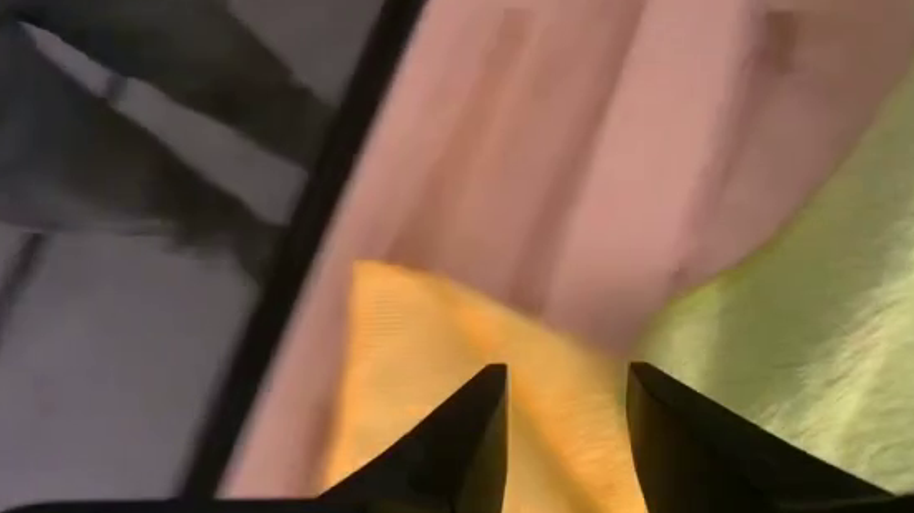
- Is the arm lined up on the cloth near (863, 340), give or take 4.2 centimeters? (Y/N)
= N
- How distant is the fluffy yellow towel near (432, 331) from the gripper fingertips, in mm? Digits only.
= 99
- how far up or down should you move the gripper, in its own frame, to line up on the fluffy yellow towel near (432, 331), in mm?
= 26 down
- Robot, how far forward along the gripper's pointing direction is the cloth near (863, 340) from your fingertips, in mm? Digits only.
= 57
